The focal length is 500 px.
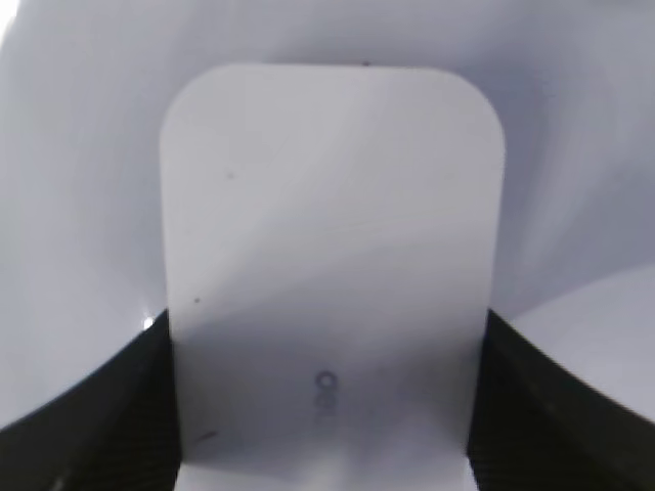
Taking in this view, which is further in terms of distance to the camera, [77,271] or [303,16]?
[77,271]

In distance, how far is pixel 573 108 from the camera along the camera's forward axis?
0.100 metres

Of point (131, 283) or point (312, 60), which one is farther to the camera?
point (131, 283)

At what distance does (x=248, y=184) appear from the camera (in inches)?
3.50

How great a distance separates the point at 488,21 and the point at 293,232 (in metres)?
0.053

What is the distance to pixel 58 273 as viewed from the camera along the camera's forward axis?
119 millimetres

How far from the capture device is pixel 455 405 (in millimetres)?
98

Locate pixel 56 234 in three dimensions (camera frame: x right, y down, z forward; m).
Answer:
(-0.062, 0.002, 0.114)

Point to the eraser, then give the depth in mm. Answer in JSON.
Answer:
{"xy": [328, 226], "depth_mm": 91}

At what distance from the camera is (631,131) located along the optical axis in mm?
102

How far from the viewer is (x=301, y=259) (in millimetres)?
92

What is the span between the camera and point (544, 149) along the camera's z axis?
4.07 inches

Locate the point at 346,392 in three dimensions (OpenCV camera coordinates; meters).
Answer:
(0.003, 0.032, 0.097)

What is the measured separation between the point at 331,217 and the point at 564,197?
0.053 m

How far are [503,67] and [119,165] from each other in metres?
0.081

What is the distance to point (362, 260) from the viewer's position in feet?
0.302

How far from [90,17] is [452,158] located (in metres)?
0.073
